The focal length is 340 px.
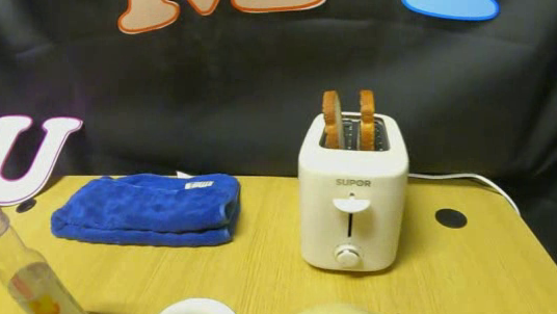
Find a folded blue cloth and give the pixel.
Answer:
[148,209]

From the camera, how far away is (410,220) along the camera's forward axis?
19.34 inches

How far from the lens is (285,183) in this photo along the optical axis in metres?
0.65

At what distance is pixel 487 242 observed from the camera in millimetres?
416

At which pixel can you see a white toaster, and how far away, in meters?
[353,203], 0.342 meters

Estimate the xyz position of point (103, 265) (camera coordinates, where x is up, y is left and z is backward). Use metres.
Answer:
(-0.174, 0.277, -0.438)

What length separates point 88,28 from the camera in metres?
0.57

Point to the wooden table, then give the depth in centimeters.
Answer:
(502, 311), 29.4 centimeters

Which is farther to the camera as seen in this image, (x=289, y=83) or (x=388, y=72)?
(x=289, y=83)

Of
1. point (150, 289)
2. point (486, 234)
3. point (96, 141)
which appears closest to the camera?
point (150, 289)

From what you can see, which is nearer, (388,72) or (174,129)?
(388,72)

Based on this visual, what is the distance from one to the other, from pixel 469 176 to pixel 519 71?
24.7 cm

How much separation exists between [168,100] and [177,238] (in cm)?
33.4

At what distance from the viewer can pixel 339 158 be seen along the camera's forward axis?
1.187 feet

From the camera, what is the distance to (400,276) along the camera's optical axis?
385 mm

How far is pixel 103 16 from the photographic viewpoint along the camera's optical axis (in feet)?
1.82

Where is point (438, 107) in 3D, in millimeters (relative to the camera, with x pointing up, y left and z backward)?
(104, -272, -528)

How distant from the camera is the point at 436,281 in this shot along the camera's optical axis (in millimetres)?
365

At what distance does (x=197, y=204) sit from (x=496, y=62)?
1.842 ft

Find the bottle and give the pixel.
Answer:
(32, 292)

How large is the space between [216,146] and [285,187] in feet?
0.58
